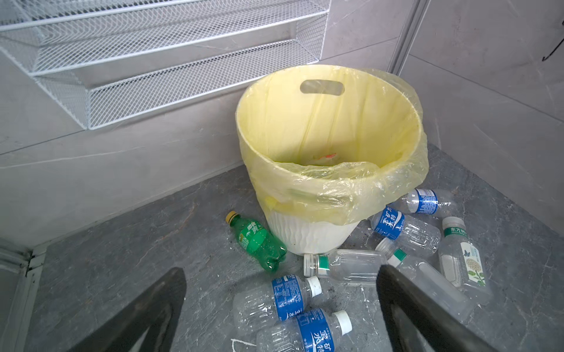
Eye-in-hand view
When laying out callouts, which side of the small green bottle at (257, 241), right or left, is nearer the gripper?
right

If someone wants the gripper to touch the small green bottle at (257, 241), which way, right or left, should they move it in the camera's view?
left

